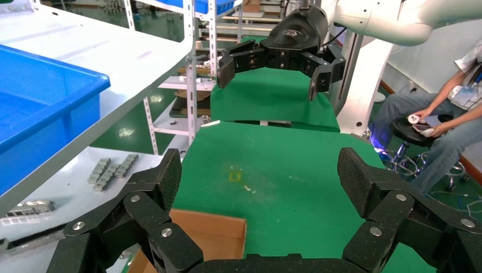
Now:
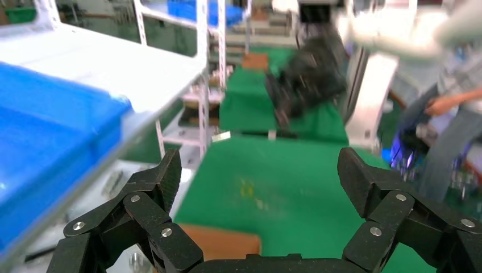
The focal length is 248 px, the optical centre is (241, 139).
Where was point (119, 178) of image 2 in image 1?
[107, 166]
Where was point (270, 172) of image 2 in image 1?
[260, 158]
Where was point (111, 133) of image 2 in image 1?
[89, 111]
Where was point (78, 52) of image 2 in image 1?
[59, 34]
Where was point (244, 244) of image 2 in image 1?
[232, 228]
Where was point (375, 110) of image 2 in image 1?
[367, 100]
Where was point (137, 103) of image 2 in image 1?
[119, 84]
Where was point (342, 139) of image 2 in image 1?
[333, 128]
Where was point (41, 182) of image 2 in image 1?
[9, 156]
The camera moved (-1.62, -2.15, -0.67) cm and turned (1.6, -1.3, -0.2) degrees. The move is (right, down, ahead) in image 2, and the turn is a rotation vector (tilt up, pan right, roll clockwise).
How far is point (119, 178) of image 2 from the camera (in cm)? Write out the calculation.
Match in image 1: (107, 166)
Lens distortion: small
With the camera's turn undone = (107, 166) rotated by (-1.6, 1.3, 0.2) degrees = (114, 172)
Shift in y = 172 - 178 = -6 px, too small to triangulate
Depth ≈ 85.4 cm
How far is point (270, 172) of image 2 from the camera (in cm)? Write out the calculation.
Match in image 1: (260, 158)
Lens distortion: small
With the camera's turn undone = (260, 158) rotated by (-1.6, 1.3, 0.2) degrees = (266, 165)
Shift in y = 165 - 172 = -7 px, too small to triangulate
Depth ≈ 74.2 cm
